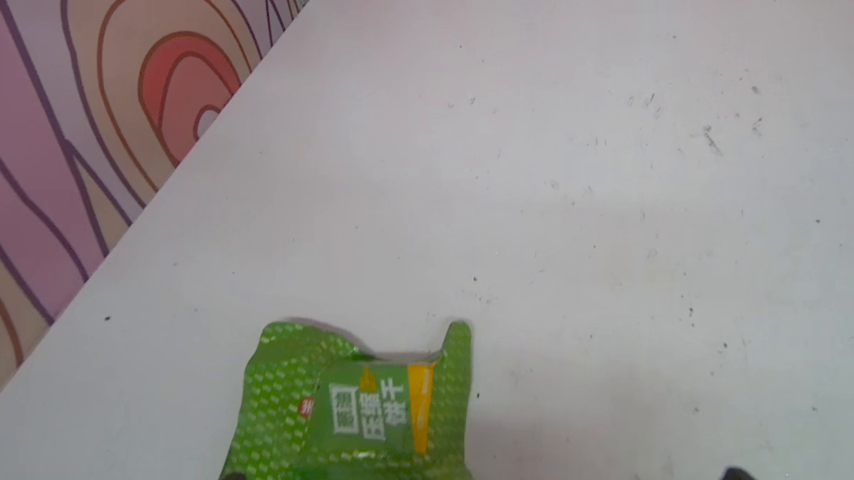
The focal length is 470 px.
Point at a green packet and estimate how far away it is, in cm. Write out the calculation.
Position in the image: (351, 421)
Edge pixels: (237, 420), (465, 420)
Apparent size = 465 - 237 = 228 px
Physical size: about 8.5 cm
Distance = focal length * physical size / apparent size = 470 * 8.5 / 228 = 17.5 cm
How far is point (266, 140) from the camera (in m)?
0.30
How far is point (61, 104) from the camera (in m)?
0.28
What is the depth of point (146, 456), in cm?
18.5
